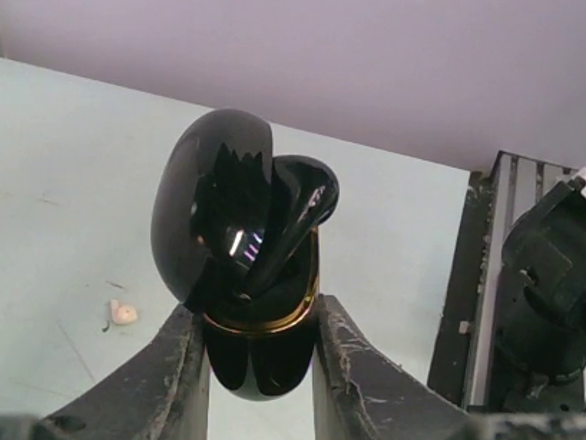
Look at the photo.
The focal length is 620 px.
> Length of the black earbud?
roughly 5.3cm
> Is the black earbud's width under 2cm? (Y/N)
N
> What distance is the black earbud from the camera at?
roughly 11.5cm
